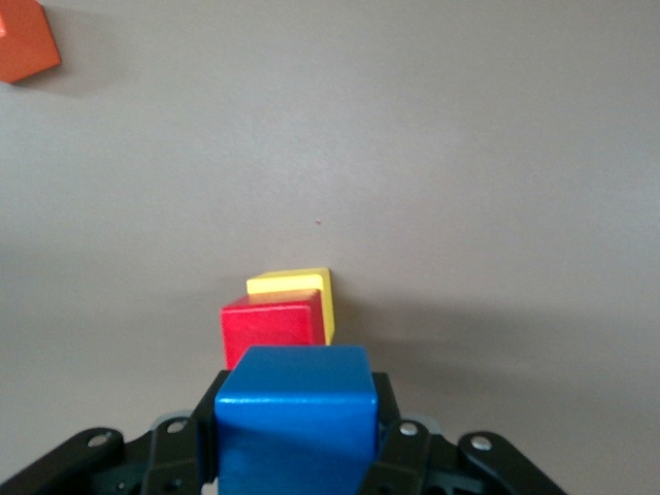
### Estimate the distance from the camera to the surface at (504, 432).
approximately 29.7 cm

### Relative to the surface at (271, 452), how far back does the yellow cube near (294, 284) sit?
approximately 12.6 cm

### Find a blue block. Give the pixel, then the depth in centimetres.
(296, 419), 12.8 cm

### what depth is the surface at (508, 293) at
approximately 29.1 cm

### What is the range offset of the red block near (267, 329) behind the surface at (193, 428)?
approximately 9.2 cm

